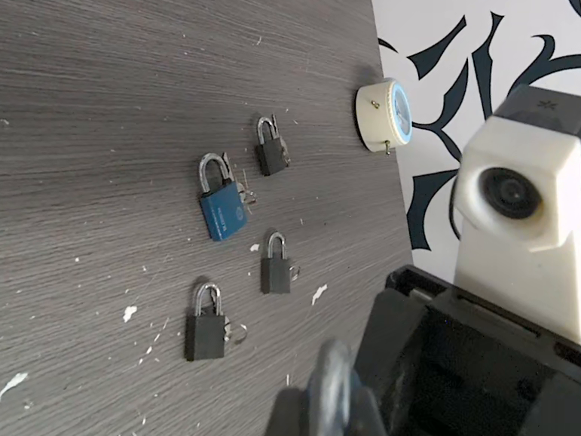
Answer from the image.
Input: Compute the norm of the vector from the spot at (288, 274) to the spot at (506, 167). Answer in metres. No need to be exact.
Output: 0.34
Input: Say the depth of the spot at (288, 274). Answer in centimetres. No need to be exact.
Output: 48
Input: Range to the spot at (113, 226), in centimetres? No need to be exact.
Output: 34
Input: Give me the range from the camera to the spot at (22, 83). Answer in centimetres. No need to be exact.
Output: 29
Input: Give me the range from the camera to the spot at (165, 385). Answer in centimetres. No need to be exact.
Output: 36
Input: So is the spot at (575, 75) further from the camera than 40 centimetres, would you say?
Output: yep
